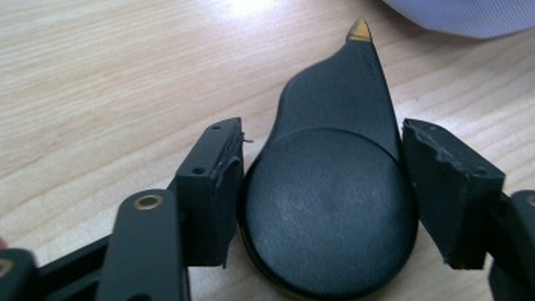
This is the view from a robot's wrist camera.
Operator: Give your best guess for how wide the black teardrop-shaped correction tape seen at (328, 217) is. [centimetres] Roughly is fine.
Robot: about 4 centimetres
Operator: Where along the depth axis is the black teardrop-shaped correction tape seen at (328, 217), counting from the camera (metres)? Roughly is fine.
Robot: about 0.08 metres
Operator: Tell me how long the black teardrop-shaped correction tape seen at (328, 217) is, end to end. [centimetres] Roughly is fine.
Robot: about 6 centimetres
